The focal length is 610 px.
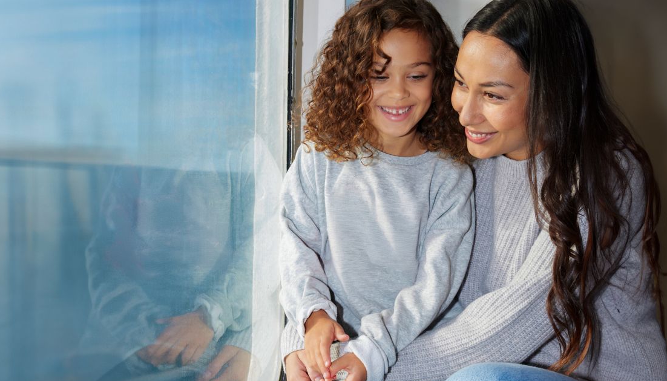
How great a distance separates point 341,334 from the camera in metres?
0.91

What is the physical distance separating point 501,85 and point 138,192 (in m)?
0.54

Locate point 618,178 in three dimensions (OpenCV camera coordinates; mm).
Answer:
(421, -17, 894)

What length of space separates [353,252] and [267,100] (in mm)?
341

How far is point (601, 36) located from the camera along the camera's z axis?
7.16 ft

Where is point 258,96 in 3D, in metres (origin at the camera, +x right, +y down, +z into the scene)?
(-0.14, -0.17, 1.13)

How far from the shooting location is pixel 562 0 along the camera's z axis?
911 mm

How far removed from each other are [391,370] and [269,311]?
1.19 feet

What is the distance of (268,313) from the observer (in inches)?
47.2

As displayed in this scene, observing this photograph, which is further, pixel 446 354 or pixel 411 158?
pixel 411 158

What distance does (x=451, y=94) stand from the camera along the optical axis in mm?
1058

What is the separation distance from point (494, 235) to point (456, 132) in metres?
0.19

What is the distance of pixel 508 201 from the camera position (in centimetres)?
103

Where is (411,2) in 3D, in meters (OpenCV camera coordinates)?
(0.13, -0.32, 1.05)

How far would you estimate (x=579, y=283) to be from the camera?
87cm

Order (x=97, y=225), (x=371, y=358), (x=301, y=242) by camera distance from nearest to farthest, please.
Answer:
(x=97, y=225) → (x=371, y=358) → (x=301, y=242)

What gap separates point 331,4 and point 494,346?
78 cm

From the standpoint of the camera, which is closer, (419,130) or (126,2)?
(126,2)

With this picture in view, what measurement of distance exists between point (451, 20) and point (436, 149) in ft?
1.47

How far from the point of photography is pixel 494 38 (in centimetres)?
91

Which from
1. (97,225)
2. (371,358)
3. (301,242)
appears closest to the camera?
(97,225)

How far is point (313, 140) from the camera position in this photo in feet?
3.59
